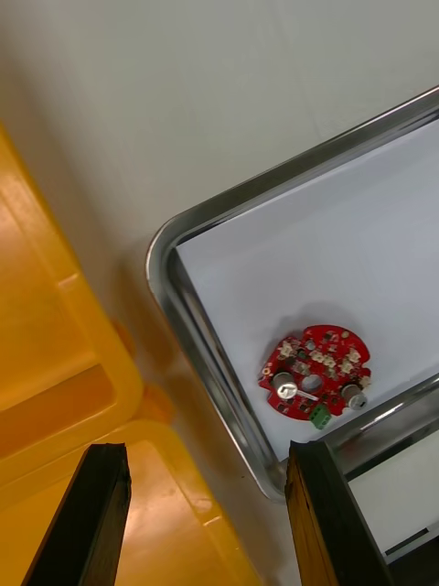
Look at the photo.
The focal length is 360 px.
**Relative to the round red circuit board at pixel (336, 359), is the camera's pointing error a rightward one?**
no

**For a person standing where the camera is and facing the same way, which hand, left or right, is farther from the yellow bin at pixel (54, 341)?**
right

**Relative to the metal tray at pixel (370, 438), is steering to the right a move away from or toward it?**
toward

